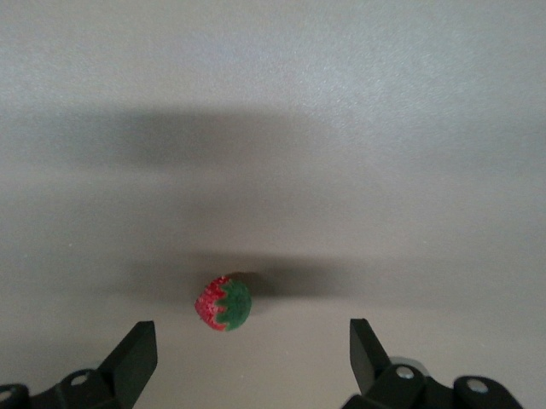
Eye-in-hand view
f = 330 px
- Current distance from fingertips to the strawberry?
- The gap is 3.3 cm.
